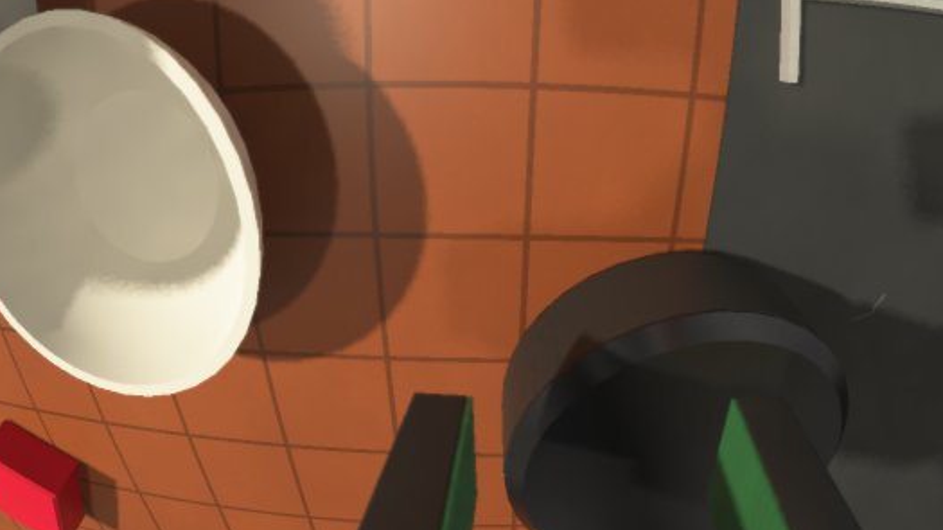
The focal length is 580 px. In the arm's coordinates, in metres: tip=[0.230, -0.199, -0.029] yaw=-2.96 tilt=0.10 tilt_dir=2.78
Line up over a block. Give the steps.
Block: at (35, 482)
Where the gripper would land: (561, 277)
Gap right in the image ≈ -0.182 m
Gap up in the image ≈ -0.072 m
Image right, in the arm's axes = (cos(yaw), sin(yaw)) = (cos(-2.96), sin(-2.96)) = (-0.984, -0.181)
Image up, in the arm's axes = (-sin(yaw), cos(yaw)) = (0.181, -0.984)
Move = gap right × image right + gap up × image up = -0.182 × (-0.984, -0.181) + (-0.072) × (0.181, -0.984) = (0.166, 0.104) m
New position = tip + move = (0.230, -0.199) + (0.166, 0.104) = (0.396, -0.095) m
Distance to move = √(0.166² + 0.104²) = 0.196 m
Already lined up (within 0.02 m)? 0.196 ≥ 0.02, so no
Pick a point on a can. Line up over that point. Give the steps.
Can: at (652, 403)
Where the gripper would land: (561, 277)
Gap right in the image ≈ 0.015 m
Gap up in the image ≈ -0.010 m
Image right, in the arm's axes = (cos(yaw), sin(yaw)) = (cos(-2.96), sin(-2.96)) = (-0.984, -0.181)
Image up, in the arm's axes = (-sin(yaw), cos(yaw)) = (0.181, -0.984)
Move = gap right × image right + gap up × image up = 0.015 × (-0.984, -0.181) + (-0.010) × (0.181, -0.984) = (-0.017, 0.007) m
New position = tip + move = (0.230, -0.199) + (-0.017, 0.007) = (0.213, -0.192) m
Distance to move = √((-0.017)² + 0.007²) = 0.018 m
Already lined up (within 0.02 m)? 0.018 < 0.02, so yes
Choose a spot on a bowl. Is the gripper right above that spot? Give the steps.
Bowl: at (106, 202)
Where the gripper would land: (561, 277)
Gap right in the image ≈ -0.114 m
Gap up in the image ≈ 0.024 m
Image right, in the arm's axes = (cos(yaw), sin(yaw)) = (cos(-2.96), sin(-2.96)) = (-0.984, -0.181)
Image up, in the arm's axes = (-sin(yaw), cos(yaw)) = (0.181, -0.984)
Move = gap right × image right + gap up × image up = -0.114 × (-0.984, -0.181) + 0.024 × (0.181, -0.984) = (0.117, -0.003) m
New position = tip + move = (0.230, -0.199) + (0.117, -0.003) = (0.347, -0.202) m
Distance to move = √(0.117² + (-0.003)²) = 0.117 m
Lined up (within 0.02 m)? 0.117 ≥ 0.02, so no
